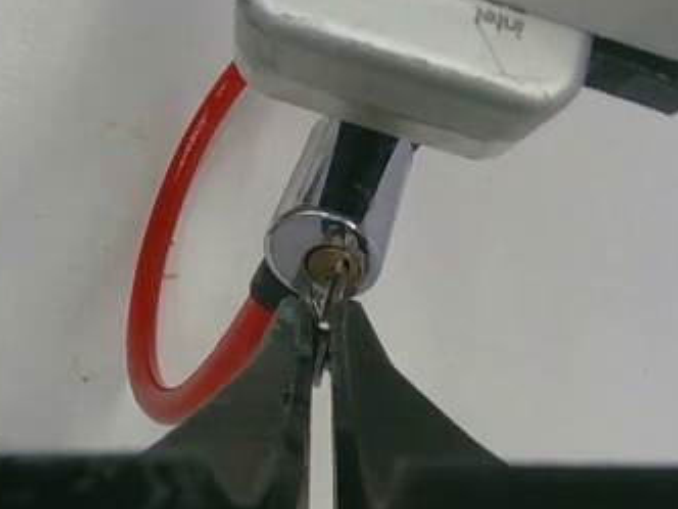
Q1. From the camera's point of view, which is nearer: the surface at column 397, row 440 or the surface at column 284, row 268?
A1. The surface at column 397, row 440

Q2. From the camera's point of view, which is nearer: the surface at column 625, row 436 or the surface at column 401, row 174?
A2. The surface at column 401, row 174

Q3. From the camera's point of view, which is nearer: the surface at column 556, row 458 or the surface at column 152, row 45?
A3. The surface at column 152, row 45

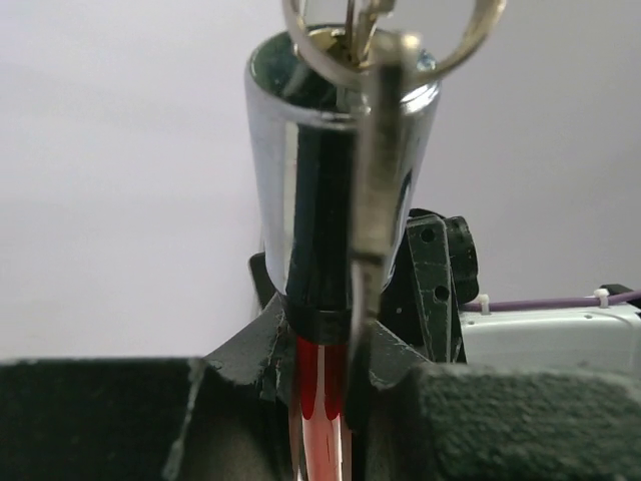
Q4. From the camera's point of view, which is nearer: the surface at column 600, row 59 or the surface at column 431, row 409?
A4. The surface at column 431, row 409

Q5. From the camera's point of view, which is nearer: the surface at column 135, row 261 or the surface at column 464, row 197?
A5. The surface at column 135, row 261

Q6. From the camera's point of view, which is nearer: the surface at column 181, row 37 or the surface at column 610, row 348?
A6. The surface at column 610, row 348

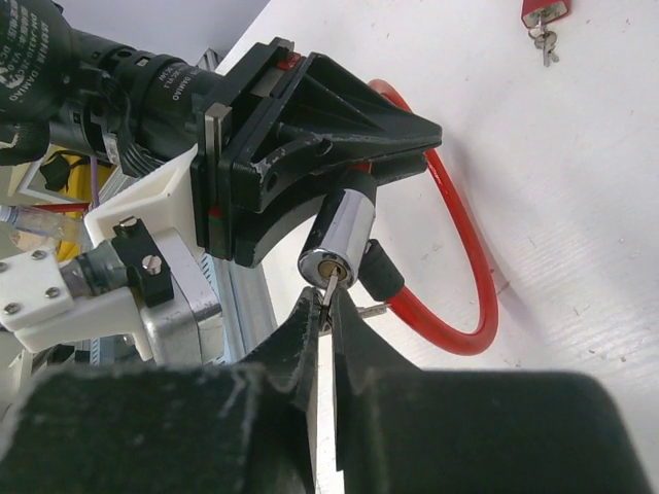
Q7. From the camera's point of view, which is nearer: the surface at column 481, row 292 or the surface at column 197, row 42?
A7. The surface at column 481, row 292

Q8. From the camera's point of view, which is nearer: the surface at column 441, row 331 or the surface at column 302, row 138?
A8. The surface at column 302, row 138

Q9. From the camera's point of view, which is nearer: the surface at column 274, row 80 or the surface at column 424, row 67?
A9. The surface at column 274, row 80

